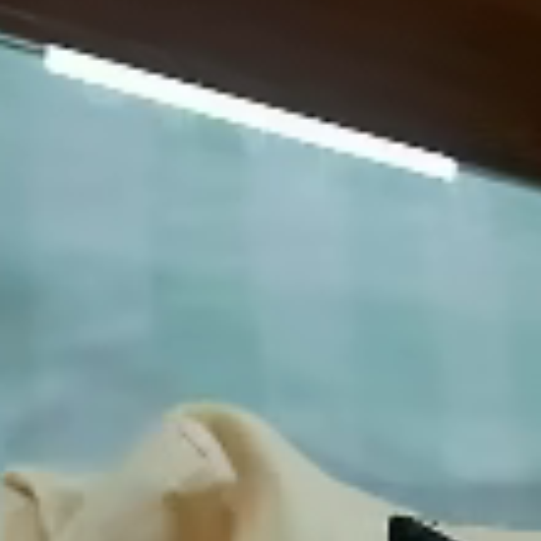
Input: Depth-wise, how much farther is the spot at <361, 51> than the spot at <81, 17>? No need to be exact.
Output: 0.07 m
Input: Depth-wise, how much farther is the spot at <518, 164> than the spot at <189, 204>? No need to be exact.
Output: 0.10 m
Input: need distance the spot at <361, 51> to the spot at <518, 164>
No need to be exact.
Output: 0.08 m
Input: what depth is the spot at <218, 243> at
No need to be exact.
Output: 0.36 m
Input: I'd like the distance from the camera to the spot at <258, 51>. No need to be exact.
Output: 0.40 m
